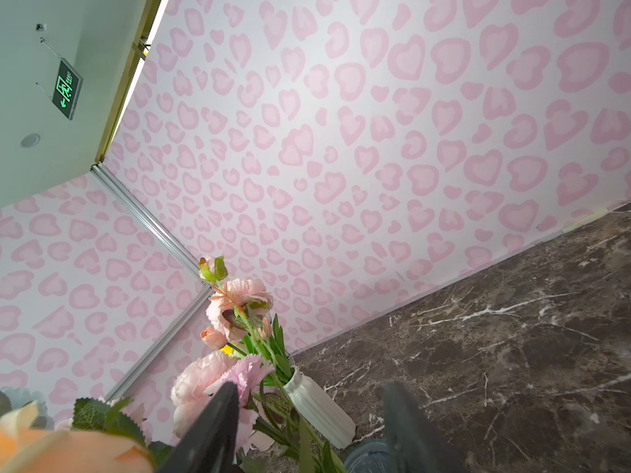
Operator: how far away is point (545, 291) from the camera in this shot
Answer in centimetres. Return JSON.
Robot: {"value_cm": 51.3}
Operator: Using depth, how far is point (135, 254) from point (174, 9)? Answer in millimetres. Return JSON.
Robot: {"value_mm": 673}
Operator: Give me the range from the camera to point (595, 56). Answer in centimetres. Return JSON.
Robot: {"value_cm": 47.6}
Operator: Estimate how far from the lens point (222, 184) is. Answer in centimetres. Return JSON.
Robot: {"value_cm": 84.8}
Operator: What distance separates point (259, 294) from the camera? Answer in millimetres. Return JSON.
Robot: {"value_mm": 317}
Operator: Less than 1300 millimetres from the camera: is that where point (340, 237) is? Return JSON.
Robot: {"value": true}
